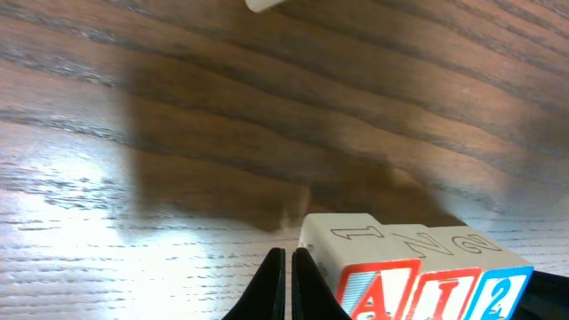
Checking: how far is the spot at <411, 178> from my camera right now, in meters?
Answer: Close to 0.119 m.
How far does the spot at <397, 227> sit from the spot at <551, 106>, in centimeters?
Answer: Approximately 9.4 cm.
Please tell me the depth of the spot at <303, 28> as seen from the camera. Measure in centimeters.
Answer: I'd say 8.6 cm.
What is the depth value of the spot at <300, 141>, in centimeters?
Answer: It's 9.8 cm away.
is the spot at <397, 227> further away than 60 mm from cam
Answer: yes
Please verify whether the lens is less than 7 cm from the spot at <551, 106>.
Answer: no
